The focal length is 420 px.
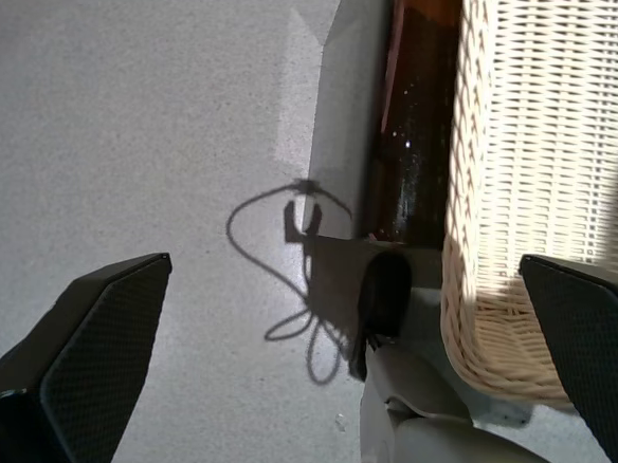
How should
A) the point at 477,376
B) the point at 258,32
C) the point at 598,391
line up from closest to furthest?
1. the point at 598,391
2. the point at 477,376
3. the point at 258,32

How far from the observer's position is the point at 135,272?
9.1cm

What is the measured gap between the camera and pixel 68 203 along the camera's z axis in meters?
0.59

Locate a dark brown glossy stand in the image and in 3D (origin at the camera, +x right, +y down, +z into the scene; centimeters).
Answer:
(413, 109), at (6.4, -7.6, 25.8)

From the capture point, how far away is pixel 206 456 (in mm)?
614

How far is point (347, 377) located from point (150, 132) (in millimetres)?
448

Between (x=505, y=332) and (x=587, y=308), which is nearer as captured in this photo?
(x=587, y=308)

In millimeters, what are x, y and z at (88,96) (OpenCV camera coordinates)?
(-316, -193, 580)

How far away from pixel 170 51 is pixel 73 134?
185 mm

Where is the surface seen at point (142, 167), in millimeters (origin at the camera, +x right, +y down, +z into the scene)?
(-235, -91, 577)

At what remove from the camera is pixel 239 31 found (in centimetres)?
55.9

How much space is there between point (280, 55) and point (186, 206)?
246 mm

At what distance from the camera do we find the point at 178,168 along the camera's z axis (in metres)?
0.57

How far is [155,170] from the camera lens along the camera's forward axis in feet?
1.89

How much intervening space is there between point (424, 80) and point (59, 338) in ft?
0.80

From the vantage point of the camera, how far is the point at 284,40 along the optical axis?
56.3 centimetres

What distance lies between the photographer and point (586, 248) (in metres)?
0.25

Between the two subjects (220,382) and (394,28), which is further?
(220,382)
